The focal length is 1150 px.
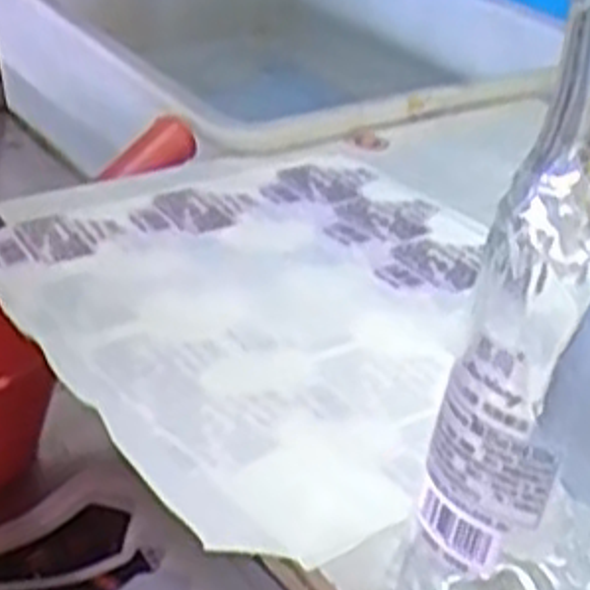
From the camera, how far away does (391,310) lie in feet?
1.844

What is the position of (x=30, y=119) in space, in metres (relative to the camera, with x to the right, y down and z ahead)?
(-0.256, -0.168, 1.125)

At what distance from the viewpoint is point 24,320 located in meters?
0.558

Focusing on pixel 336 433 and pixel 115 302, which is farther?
pixel 115 302

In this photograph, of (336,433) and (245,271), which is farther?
(245,271)

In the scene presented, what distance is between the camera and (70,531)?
56.8 cm

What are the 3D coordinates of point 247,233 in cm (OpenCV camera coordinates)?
(-2.6, -3.3, 64.1)

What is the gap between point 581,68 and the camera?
29.2cm

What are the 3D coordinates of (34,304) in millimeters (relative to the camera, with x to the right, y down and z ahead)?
(-128, 5, 565)

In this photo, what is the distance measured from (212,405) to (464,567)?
0.570 feet

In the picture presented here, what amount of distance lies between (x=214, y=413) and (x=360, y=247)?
0.591 feet

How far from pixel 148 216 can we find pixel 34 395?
5.07 inches

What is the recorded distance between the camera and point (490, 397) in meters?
0.317

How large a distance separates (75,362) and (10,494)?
11.8 cm

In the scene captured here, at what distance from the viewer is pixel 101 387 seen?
49.4 cm

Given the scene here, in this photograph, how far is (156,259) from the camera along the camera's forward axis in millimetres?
605

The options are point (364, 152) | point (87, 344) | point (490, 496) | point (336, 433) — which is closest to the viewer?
point (490, 496)

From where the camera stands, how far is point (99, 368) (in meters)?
0.511

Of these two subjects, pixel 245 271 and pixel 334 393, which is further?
pixel 245 271

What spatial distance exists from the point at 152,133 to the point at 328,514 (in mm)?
404

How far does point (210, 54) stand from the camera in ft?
4.345

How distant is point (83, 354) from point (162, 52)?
821 mm

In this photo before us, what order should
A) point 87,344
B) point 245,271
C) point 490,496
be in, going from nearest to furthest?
point 490,496 < point 87,344 < point 245,271
